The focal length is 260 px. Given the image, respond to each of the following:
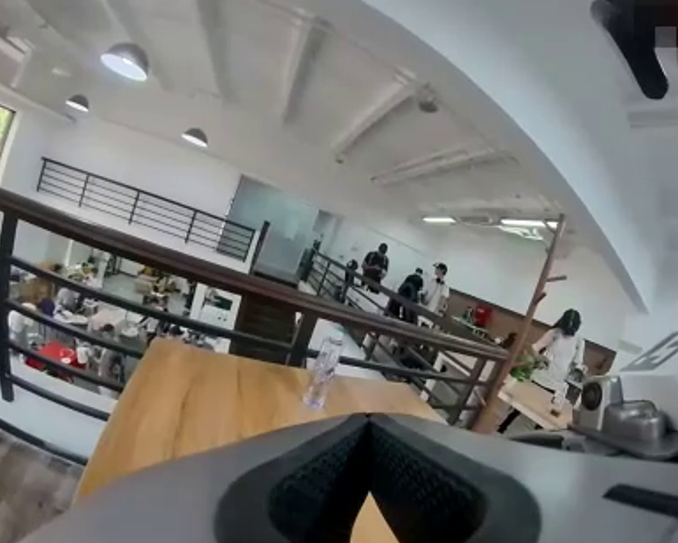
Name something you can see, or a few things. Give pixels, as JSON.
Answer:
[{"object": "clear water bottle", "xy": [324, 364]}]

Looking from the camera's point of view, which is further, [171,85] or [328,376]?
[171,85]

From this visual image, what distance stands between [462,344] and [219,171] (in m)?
5.443

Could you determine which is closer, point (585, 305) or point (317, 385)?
point (317, 385)

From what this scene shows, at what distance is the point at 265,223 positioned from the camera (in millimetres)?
5482

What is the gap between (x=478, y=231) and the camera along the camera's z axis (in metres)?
5.191

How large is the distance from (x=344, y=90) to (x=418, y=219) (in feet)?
11.266

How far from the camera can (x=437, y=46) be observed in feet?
2.547

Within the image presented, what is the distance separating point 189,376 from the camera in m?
0.598

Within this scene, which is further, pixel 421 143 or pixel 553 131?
pixel 421 143

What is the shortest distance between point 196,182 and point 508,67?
543.5 cm

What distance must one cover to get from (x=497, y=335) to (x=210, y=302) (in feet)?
21.044

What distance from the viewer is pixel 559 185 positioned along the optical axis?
115.1 centimetres

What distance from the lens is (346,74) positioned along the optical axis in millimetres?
3111

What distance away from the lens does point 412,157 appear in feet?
14.509

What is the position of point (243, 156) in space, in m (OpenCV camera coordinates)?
(-1.869, -2.242, 4.923)

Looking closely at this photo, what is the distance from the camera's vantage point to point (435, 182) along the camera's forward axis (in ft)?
15.314

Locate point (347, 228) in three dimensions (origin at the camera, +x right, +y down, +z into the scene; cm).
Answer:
(18.9, -97.7, 598.4)
